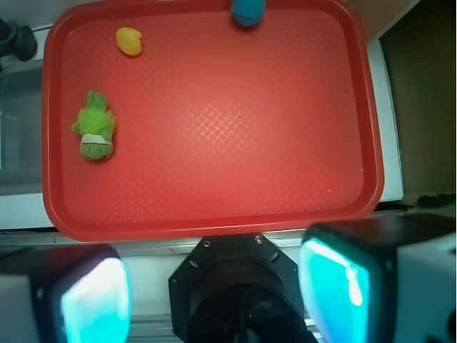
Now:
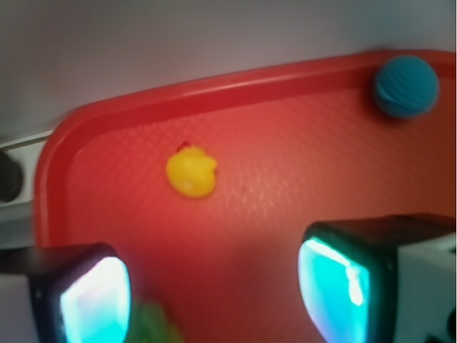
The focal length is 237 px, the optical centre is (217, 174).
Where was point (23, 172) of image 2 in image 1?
[37, 44]
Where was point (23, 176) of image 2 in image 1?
[37, 44]
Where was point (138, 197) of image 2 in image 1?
[101, 55]
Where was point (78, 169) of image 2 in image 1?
[70, 41]
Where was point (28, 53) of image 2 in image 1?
out of view
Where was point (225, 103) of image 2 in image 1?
[153, 11]
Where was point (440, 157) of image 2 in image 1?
[268, 50]
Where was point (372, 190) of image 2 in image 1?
[224, 62]
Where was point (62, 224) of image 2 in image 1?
[58, 67]
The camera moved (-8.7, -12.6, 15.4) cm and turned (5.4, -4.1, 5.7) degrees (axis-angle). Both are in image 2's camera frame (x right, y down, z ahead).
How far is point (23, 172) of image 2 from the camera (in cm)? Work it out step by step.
Match in image 1: (37, 44)
Lens distortion: too large to triangulate
Depth ~ 18.0 cm
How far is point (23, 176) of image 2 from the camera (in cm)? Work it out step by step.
Match in image 1: (37, 44)
Lens distortion: too large to triangulate
Depth ~ 17.9 cm
